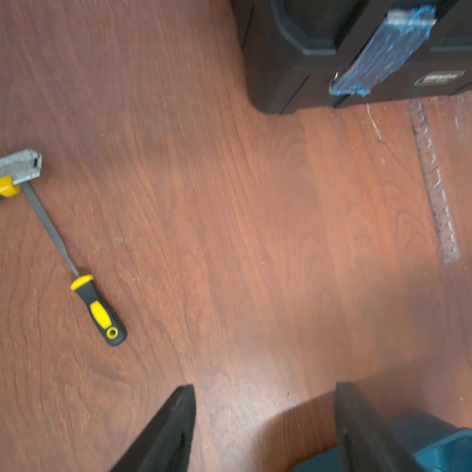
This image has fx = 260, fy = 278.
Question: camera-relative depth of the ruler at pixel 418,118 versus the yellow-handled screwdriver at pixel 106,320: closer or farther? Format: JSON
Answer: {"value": "farther"}

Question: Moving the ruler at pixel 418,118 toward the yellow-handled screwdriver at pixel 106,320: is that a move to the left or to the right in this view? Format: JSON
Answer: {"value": "left"}

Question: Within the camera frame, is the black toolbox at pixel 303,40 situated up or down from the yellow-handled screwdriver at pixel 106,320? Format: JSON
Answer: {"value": "up"}

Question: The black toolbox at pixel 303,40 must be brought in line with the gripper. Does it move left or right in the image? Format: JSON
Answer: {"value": "left"}

